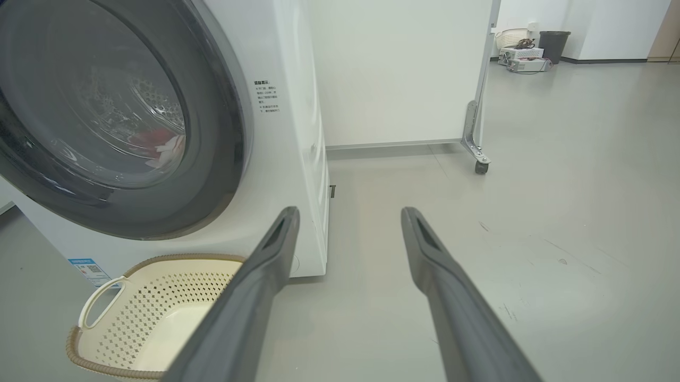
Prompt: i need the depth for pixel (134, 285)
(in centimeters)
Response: 49 cm

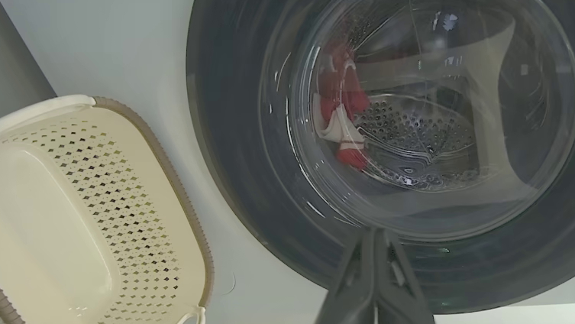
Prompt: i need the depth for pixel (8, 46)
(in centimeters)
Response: 47 cm

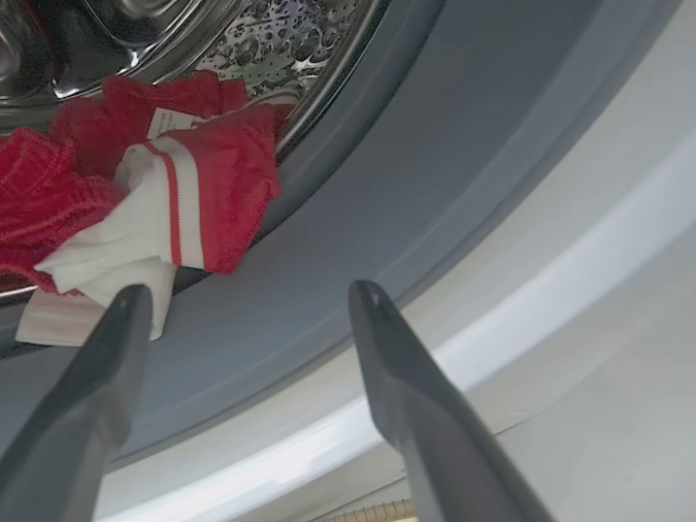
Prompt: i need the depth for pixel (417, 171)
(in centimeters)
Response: 14 cm

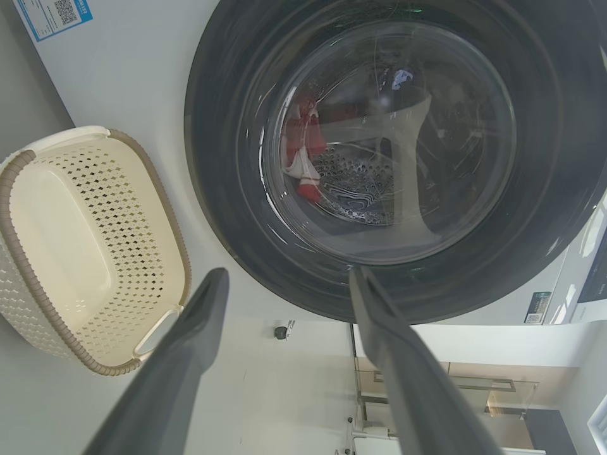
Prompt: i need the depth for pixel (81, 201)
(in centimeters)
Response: 43 cm

